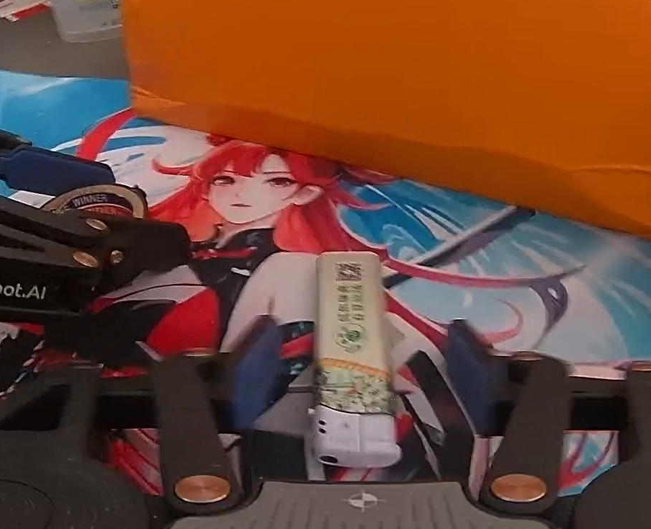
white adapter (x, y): not in frame
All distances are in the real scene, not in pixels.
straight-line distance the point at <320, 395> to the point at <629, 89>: 156 mm
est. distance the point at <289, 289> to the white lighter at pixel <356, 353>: 55 mm
